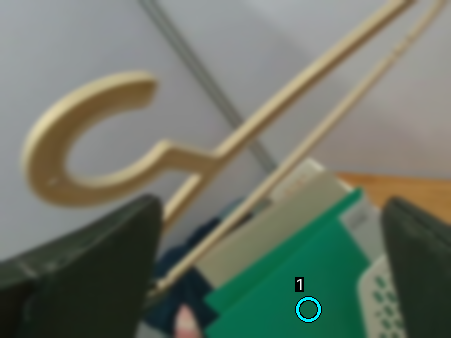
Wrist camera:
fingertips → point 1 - 40 centimetres.
